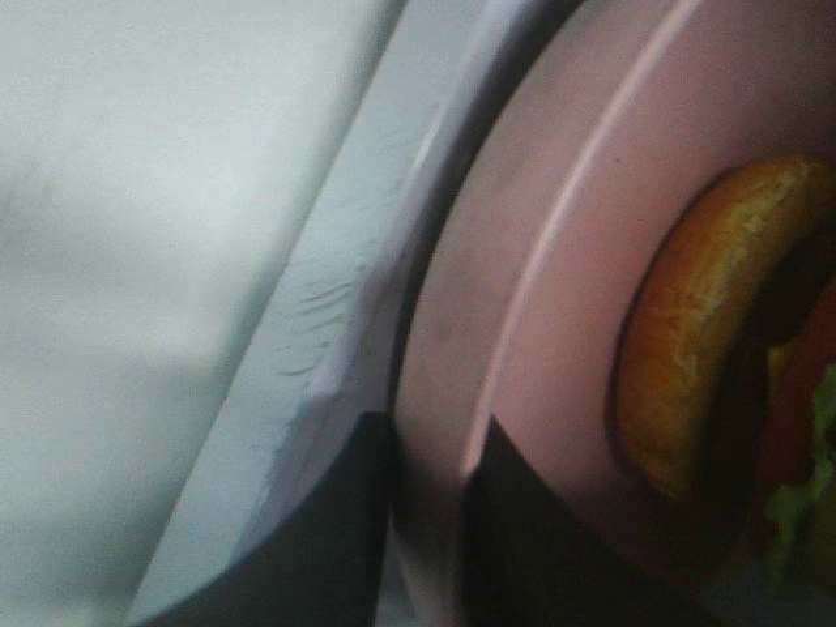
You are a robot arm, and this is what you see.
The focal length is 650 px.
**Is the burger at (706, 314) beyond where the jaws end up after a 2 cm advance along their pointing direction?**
yes

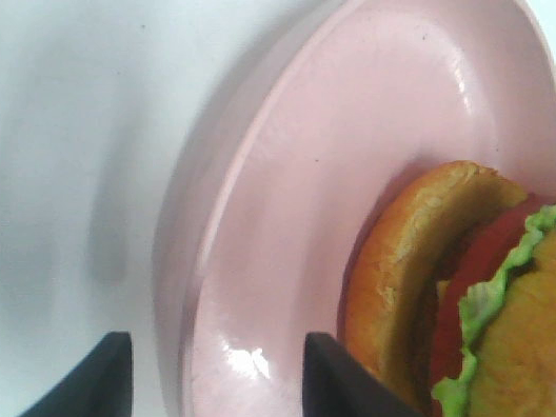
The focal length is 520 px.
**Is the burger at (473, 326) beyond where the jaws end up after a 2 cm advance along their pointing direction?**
yes

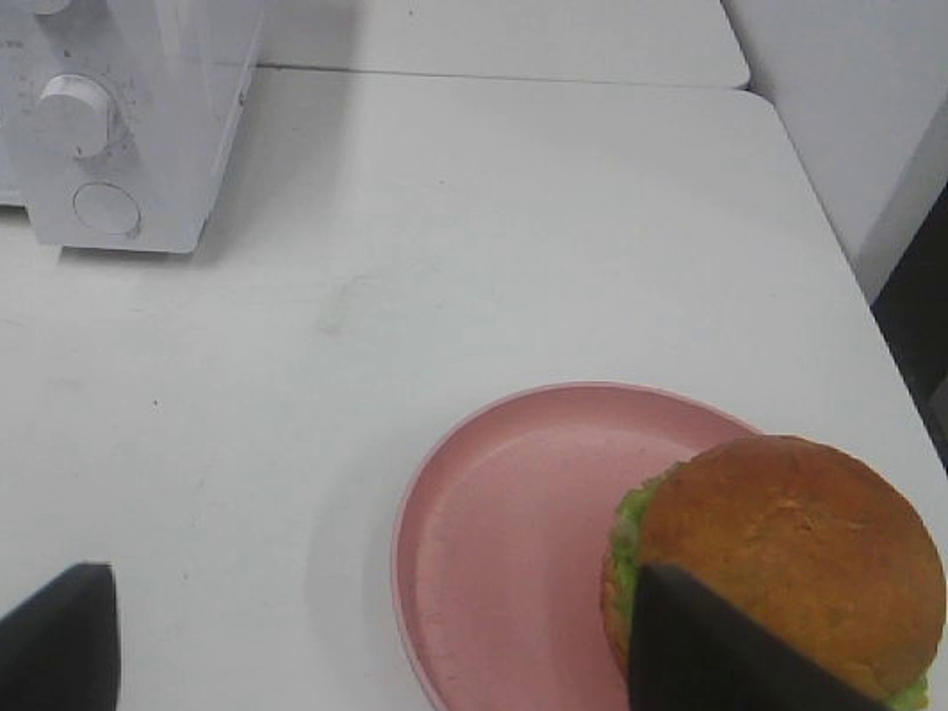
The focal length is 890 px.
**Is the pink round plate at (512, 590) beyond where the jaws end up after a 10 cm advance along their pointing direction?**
yes

